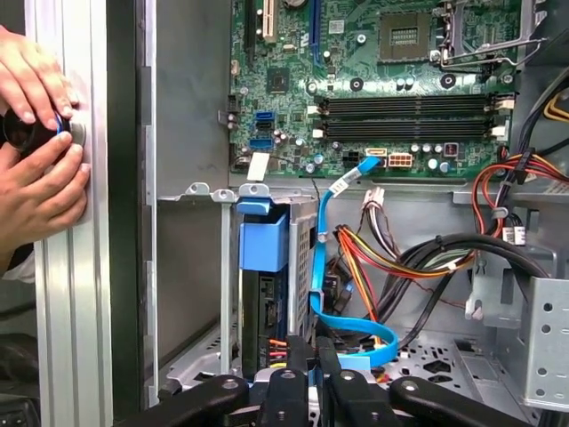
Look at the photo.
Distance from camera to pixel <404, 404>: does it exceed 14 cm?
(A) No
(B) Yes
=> A
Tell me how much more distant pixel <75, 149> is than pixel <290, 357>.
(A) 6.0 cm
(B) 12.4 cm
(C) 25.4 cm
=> C
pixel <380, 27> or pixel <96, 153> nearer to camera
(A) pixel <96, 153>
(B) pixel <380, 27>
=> B
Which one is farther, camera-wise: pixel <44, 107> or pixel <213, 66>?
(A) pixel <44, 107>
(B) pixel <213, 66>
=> A
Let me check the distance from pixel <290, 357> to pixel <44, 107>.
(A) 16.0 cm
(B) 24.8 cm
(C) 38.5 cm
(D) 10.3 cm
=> C
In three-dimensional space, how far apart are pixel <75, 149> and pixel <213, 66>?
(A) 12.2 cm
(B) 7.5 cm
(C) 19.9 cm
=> C
